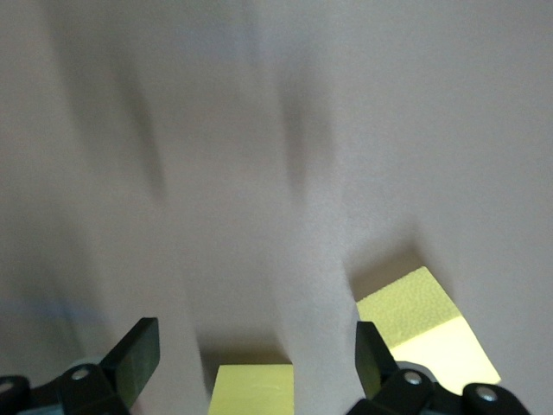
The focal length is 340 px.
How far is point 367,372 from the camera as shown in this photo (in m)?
0.13

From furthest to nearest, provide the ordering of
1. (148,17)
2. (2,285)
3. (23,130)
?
(2,285) > (23,130) > (148,17)

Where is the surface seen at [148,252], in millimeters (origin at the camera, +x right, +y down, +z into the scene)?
(-98, 30, 249)

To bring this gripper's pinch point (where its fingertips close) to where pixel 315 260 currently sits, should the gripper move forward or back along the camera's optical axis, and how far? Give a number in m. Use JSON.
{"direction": "forward", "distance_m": 0.085}

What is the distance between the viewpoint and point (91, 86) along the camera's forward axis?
20.9 cm

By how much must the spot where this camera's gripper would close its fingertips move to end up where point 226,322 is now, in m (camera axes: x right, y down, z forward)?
(-0.032, 0.028, 0.107)

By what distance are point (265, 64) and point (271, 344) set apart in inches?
8.41

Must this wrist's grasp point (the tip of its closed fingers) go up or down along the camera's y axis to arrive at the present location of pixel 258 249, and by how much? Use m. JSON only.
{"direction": "up", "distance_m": 0.034}

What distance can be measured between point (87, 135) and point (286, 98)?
13.3cm

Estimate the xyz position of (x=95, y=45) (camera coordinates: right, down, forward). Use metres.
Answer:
(-0.111, -0.100, 0.201)

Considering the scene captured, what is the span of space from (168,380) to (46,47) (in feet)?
0.88

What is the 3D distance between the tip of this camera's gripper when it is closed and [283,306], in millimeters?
102

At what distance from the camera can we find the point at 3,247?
9.83 inches

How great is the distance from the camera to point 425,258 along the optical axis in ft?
0.81

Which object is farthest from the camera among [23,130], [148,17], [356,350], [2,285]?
[2,285]

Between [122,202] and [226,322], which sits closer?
[122,202]

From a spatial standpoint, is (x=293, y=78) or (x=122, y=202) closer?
(x=293, y=78)

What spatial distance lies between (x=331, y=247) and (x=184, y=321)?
5.24 inches

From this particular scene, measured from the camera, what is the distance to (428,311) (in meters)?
0.21

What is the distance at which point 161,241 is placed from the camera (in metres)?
0.25

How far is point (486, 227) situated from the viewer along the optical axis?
0.781 feet

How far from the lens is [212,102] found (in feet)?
0.69

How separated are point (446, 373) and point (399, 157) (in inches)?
5.60

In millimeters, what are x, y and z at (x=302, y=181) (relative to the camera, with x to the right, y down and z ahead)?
(16, -20, 228)

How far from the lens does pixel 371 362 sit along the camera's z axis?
0.404 feet

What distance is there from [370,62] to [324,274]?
0.488ft

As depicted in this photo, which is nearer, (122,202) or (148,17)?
(148,17)
